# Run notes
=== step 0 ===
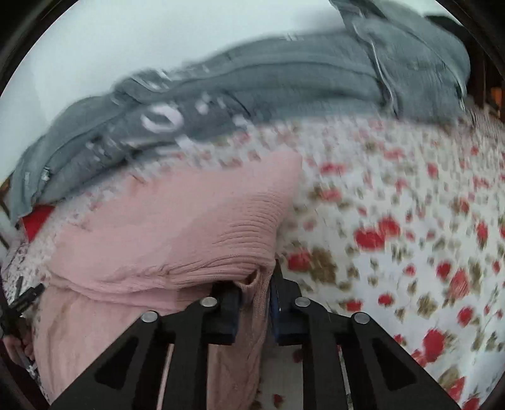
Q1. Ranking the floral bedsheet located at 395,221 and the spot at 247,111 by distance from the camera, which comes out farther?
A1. the spot at 247,111

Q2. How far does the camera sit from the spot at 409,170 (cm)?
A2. 17.1 cm

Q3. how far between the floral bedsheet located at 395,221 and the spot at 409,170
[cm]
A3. 9.8 cm

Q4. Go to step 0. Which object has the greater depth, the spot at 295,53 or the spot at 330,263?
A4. the spot at 295,53

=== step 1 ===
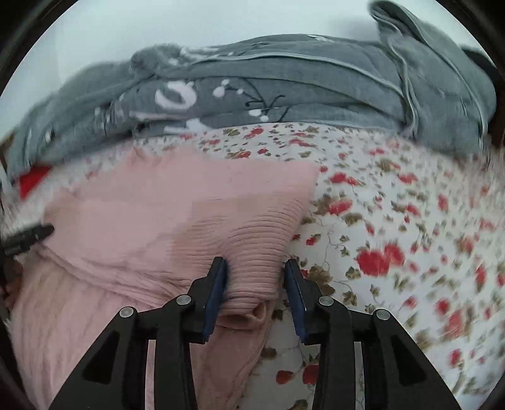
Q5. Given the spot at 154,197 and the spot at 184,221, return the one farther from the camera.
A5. the spot at 154,197

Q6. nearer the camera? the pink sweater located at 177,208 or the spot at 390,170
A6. the pink sweater located at 177,208

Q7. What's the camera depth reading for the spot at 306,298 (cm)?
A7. 7.8 cm

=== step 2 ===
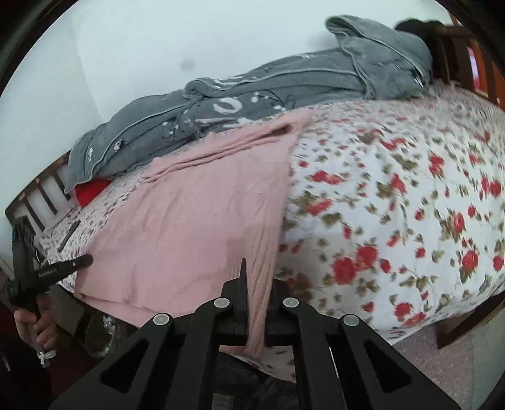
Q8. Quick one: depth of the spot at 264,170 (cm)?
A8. 22.0 cm

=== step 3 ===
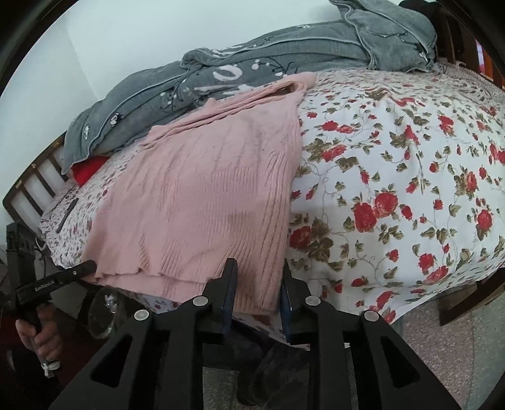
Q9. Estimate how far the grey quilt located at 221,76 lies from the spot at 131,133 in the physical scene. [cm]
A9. 46.9 cm

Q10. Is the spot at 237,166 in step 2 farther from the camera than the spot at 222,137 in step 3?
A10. yes

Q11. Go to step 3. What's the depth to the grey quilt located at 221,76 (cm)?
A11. 50.0 cm

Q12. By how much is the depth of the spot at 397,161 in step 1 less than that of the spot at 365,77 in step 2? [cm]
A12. 19.3 cm

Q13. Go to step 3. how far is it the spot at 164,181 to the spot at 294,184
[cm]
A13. 15.4 cm

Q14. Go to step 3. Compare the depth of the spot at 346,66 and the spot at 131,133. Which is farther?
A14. the spot at 131,133

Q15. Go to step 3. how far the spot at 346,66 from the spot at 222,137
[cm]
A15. 51.2 cm

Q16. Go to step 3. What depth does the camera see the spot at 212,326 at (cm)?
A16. 6.6 cm

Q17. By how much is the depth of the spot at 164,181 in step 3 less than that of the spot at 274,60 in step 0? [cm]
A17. 4.9 cm

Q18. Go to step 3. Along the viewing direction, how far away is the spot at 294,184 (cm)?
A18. 14.8 cm

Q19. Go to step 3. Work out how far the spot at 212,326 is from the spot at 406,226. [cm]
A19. 12.5 cm

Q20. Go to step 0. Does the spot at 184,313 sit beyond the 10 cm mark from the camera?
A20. no

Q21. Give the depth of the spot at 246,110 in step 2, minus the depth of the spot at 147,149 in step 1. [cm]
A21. 23.4 cm

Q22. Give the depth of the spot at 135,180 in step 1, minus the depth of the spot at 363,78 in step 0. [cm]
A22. -3.4 cm

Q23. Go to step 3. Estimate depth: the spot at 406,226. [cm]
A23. 9.9 cm

